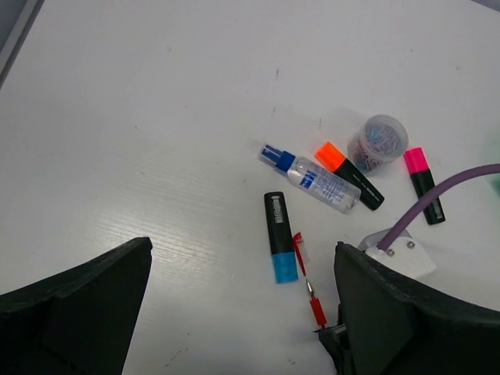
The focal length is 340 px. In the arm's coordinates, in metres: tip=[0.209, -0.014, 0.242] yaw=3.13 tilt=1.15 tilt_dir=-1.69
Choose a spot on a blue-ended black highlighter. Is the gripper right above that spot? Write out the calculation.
Blue-ended black highlighter: at (279, 237)
Where the gripper would land: (200, 277)
Error right in the image ≈ 0.085 m
Error up in the image ≈ 0.045 m
Image right, in the arm's axes = (cos(yaw), sin(yaw)) = (cos(3.13), sin(3.13)) = (-1.000, 0.012)
Image up, in the arm's axes = (-sin(yaw), cos(yaw)) = (-0.012, -1.000)
Move = error right × image right + error up × image up = 0.085 × (-1.000, 0.012) + 0.045 × (-0.012, -1.000) = (-0.086, -0.044) m
Goal = tip + move = (0.209, -0.014) + (-0.086, -0.044) = (0.123, -0.058) m
Distance to move = √((-0.086)² + (-0.044)²) = 0.097 m
Lined up (within 0.02 m)? 0.097 ≥ 0.02, so no
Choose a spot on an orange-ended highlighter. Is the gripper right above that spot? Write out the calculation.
Orange-ended highlighter: at (349, 172)
Where the gripper would land: (200, 277)
Error right in the image ≈ 0.177 m
Error up in the image ≈ 0.130 m
Image right, in the arm's axes = (cos(yaw), sin(yaw)) = (cos(3.13), sin(3.13)) = (-1.000, 0.012)
Image up, in the arm's axes = (-sin(yaw), cos(yaw)) = (-0.012, -1.000)
Move = error right × image right + error up × image up = 0.177 × (-1.000, 0.012) + 0.130 × (-0.012, -1.000) = (-0.179, -0.128) m
Goal = tip + move = (0.209, -0.014) + (-0.179, -0.128) = (0.030, -0.142) m
Distance to move = √((-0.179)² + (-0.128)²) = 0.220 m
Lined up (within 0.02 m)? 0.220 ≥ 0.02, so no
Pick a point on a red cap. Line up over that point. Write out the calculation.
Red cap: at (299, 252)
Where the gripper would land: (200, 277)
Error right in the image ≈ 0.114 m
Error up in the image ≈ 0.031 m
Image right, in the arm's axes = (cos(yaw), sin(yaw)) = (cos(3.13), sin(3.13)) = (-1.000, 0.012)
Image up, in the arm's axes = (-sin(yaw), cos(yaw)) = (-0.012, -1.000)
Move = error right × image right + error up × image up = 0.114 × (-1.000, 0.012) + 0.031 × (-0.012, -1.000) = (-0.114, -0.030) m
Goal = tip + move = (0.209, -0.014) + (-0.114, -0.030) = (0.095, -0.044) m
Distance to move = √((-0.114)² + (-0.030)²) = 0.118 m
Lined up before moving (within 0.02 m)? 0.118 ≥ 0.02, so no
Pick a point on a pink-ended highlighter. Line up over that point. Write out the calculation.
Pink-ended highlighter: at (424, 183)
Where the gripper would land: (200, 277)
Error right in the image ≈ 0.284 m
Error up in the image ≈ 0.125 m
Image right, in the arm's axes = (cos(yaw), sin(yaw)) = (cos(3.13), sin(3.13)) = (-1.000, 0.012)
Image up, in the arm's axes = (-sin(yaw), cos(yaw)) = (-0.012, -1.000)
Move = error right × image right + error up × image up = 0.284 × (-1.000, 0.012) + 0.125 × (-0.012, -1.000) = (-0.285, -0.122) m
Goal = tip + move = (0.209, -0.014) + (-0.285, -0.122) = (-0.076, -0.136) m
Distance to move = √((-0.285)² + (-0.122)²) = 0.310 m
Lined up before moving (within 0.02 m)? 0.310 ≥ 0.02, so no
